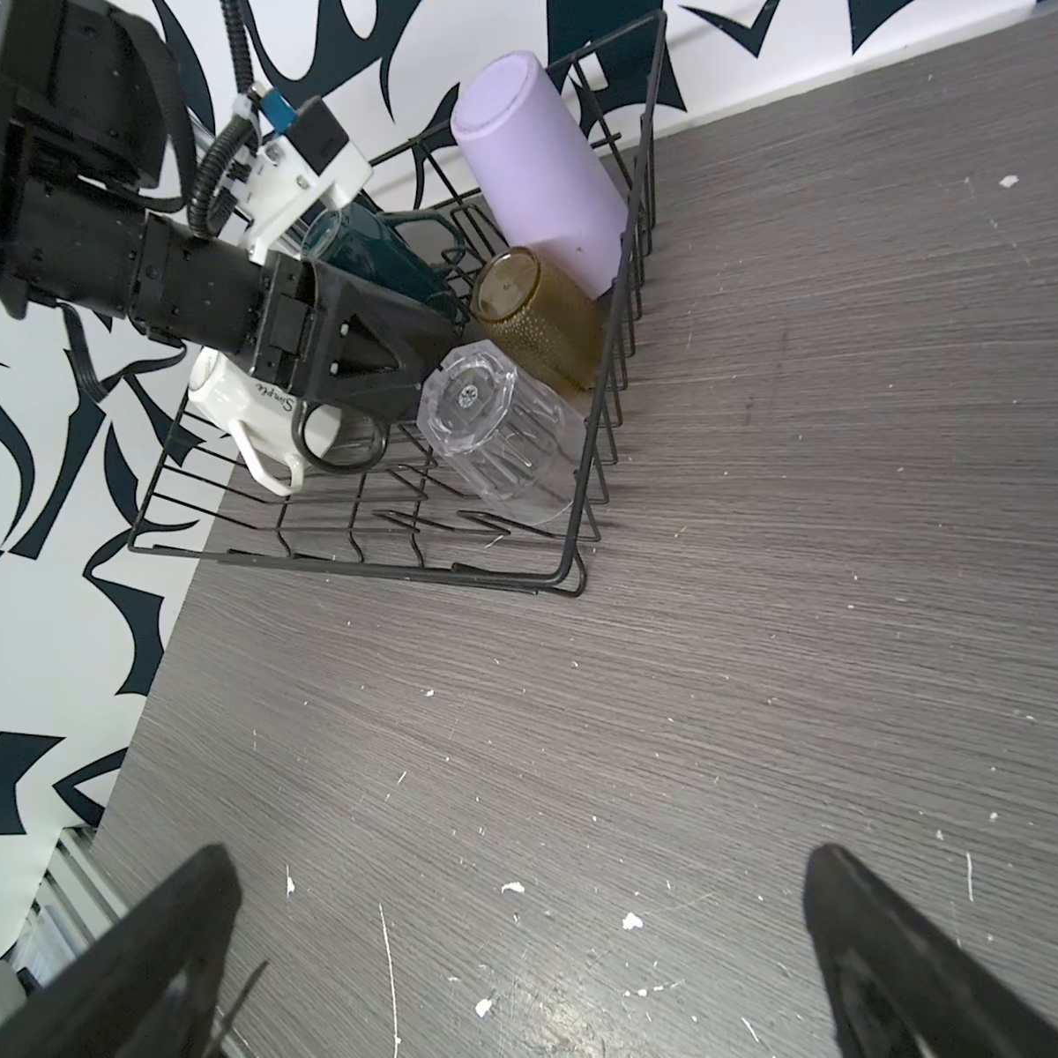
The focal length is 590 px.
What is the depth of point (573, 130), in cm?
35.3
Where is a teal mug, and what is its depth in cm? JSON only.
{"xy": [352, 236], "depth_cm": 42.9}
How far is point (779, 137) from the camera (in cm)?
42.2
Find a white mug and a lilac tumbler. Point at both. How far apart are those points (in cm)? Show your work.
White mug: at (252, 409), depth ≈ 49.9 cm
Lilac tumbler: at (546, 185), depth ≈ 35.7 cm
Offset in the image plane ≈ 26.2 cm
Depth offset = 49.9 − 35.7 = 14.2 cm
Distance = √(offset in the image plane² + depth offset²) = √(26.2² + 14.2²) = 29.8 cm
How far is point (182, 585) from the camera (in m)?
0.71
